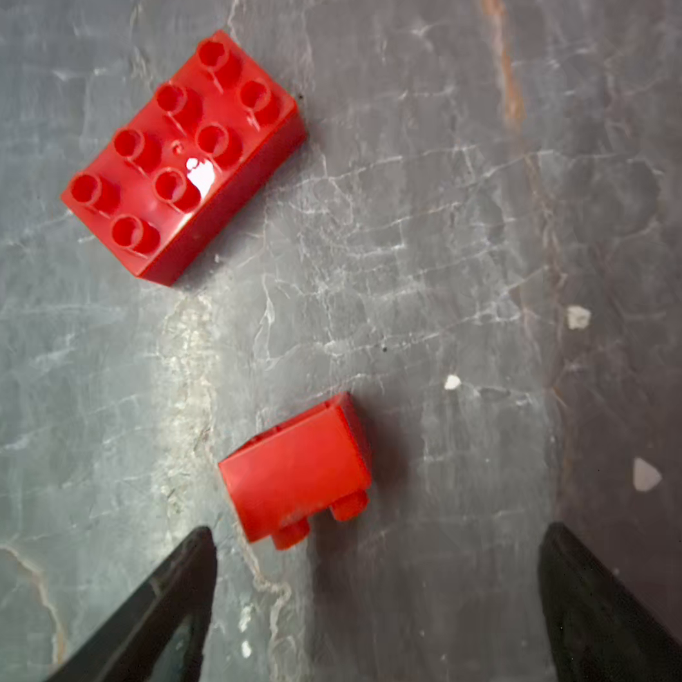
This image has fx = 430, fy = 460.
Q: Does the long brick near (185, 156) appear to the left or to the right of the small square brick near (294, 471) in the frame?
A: left
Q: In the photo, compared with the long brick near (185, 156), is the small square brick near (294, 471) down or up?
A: down
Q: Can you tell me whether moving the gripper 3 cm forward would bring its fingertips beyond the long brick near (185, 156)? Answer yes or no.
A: No.
